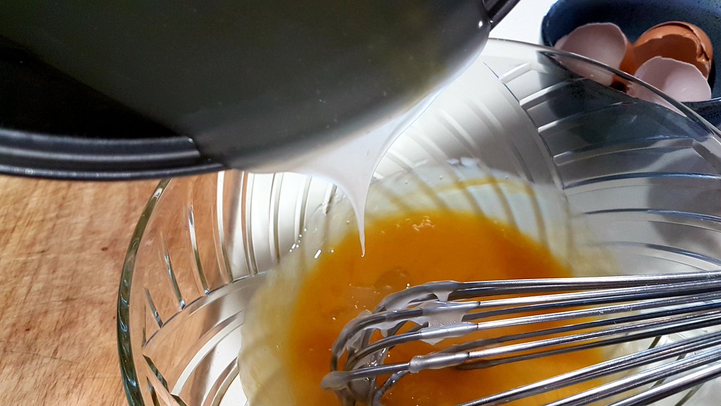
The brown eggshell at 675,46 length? around 1.6 inches
